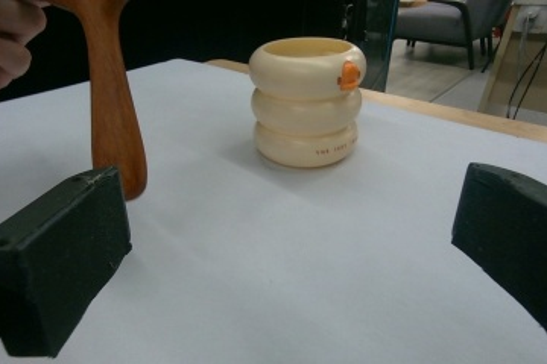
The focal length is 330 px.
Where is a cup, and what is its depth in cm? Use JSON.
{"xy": [306, 69], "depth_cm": 25.3}
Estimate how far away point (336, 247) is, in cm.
22.5
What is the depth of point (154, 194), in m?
0.284
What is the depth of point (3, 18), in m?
0.202
